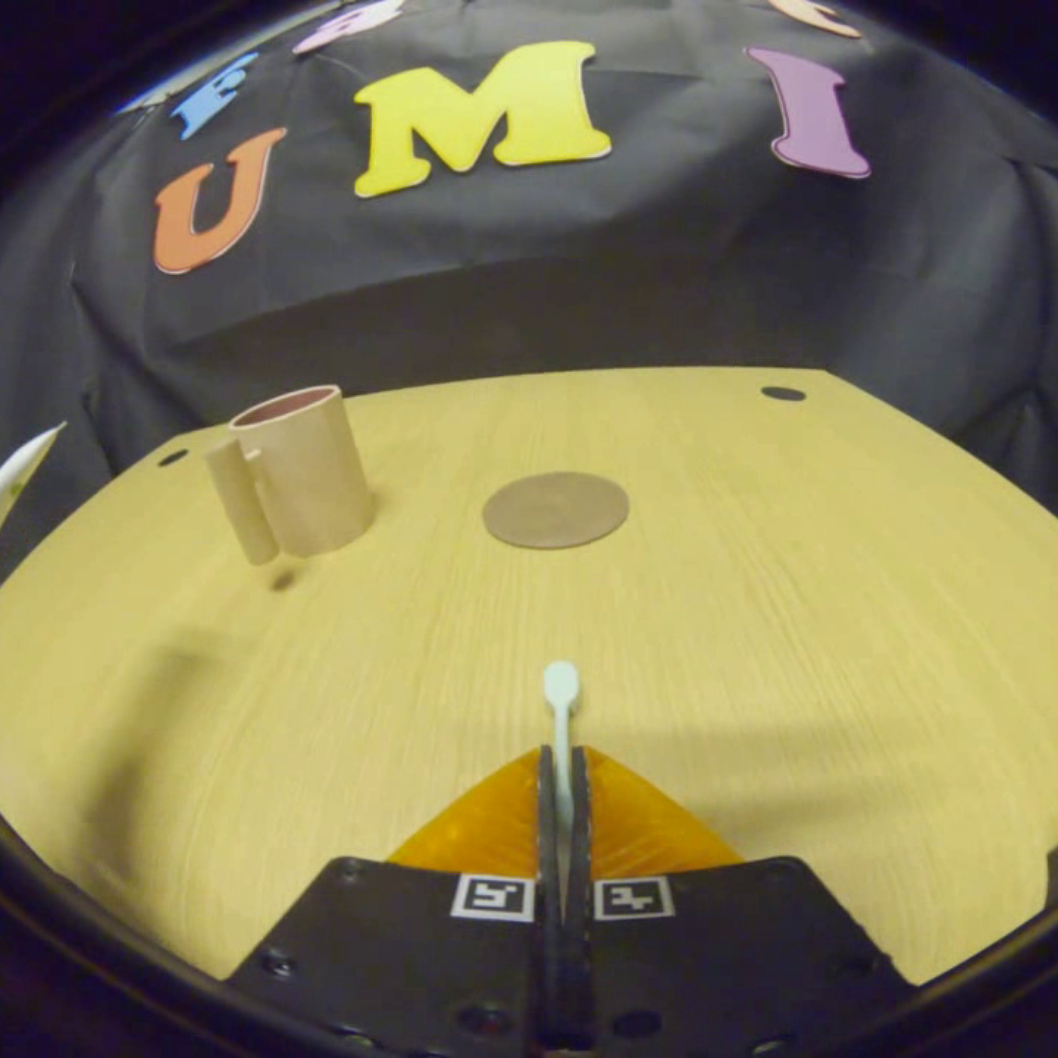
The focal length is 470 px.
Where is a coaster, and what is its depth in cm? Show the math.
Location: (556, 509)
Edges: (484, 509), (629, 509)
Apparent span = 629 - 484 = 145 px
Physical span ≈ 9.3 cm
Depth = focal length * physical span / apparent span = 470 * 9.3 / 145 = 30.1 cm
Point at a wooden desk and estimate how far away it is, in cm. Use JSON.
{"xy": [801, 619], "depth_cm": 19.9}
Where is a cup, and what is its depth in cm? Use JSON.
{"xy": [296, 470], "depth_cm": 24.1}
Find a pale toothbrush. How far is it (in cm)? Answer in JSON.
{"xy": [560, 698], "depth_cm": 16.3}
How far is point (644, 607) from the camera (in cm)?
21.5
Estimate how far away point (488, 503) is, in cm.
30.8
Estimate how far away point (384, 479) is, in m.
0.36
